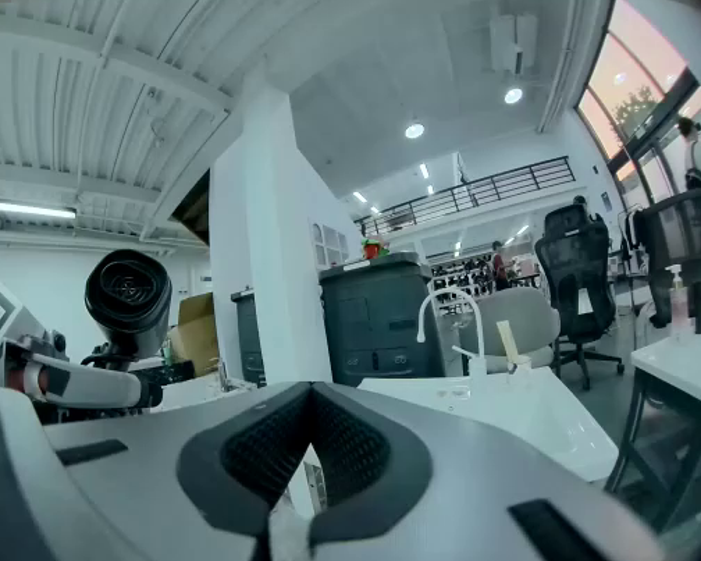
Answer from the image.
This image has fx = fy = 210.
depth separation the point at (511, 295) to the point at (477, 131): 392.2 centimeters
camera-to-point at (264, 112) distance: 96.5 centimeters
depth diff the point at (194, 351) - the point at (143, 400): 128.9 centimeters
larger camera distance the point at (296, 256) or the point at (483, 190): the point at (483, 190)
